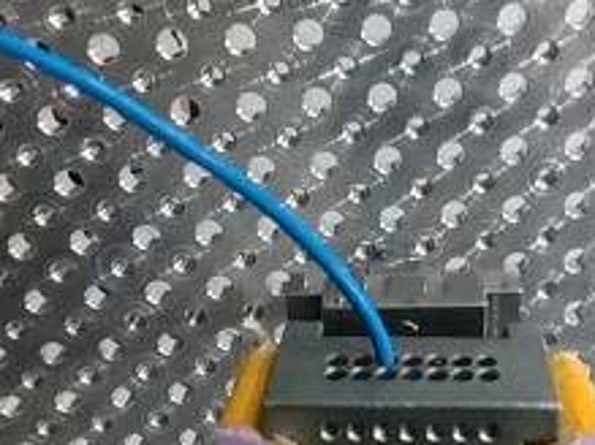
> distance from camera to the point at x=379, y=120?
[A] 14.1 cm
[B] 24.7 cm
[B] 24.7 cm
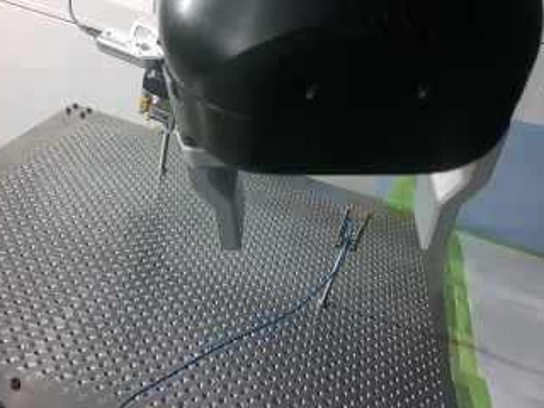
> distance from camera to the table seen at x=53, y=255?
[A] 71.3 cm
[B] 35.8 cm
[A] 71.3 cm
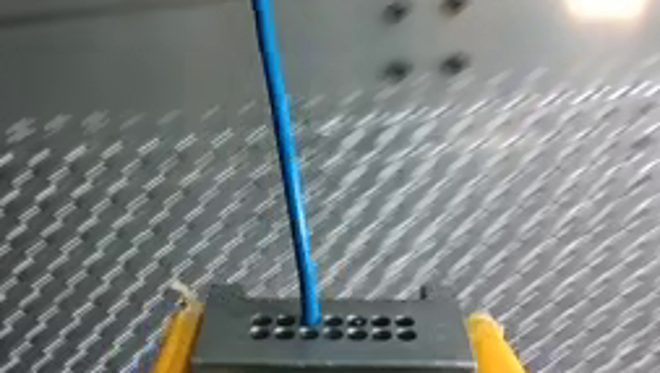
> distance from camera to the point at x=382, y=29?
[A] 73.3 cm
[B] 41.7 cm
[B] 41.7 cm
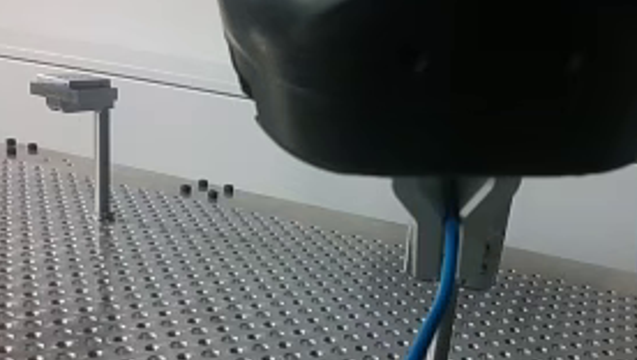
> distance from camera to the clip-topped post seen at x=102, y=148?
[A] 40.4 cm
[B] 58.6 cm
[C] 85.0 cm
[B] 58.6 cm
